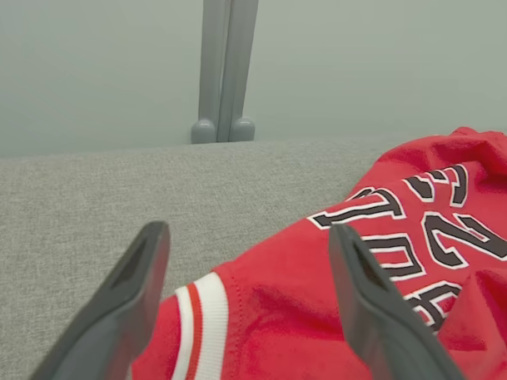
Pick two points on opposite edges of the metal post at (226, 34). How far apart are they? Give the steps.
Physical size ≈ 7.5 cm
Edge pixels: (201, 33), (253, 37)
Size in pixels = √((253 − 201)² + (37 − 33)²) = 52 px
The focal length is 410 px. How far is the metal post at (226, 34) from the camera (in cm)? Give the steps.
Depth = focal length × physical size / size in pixels = 410 × 7.5 / 52 = 59.1 cm
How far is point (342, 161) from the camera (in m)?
0.349
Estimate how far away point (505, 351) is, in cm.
18.4
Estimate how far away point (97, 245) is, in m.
0.235
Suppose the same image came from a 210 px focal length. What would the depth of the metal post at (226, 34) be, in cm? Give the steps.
Depth = focal length × physical size / size in pixels = 210 × 7.5 / 52 = 30.3 cm
